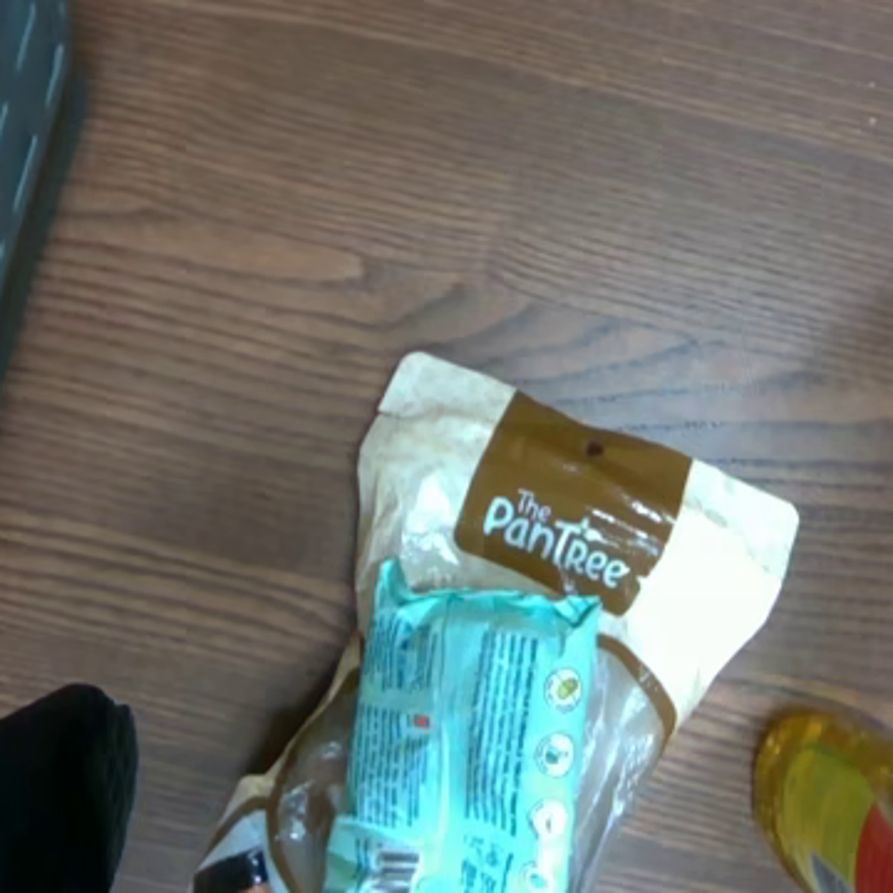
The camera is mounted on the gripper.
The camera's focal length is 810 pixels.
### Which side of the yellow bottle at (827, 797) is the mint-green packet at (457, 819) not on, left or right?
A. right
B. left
A. right

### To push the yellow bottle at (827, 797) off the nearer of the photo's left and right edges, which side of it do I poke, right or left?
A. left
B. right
A. left

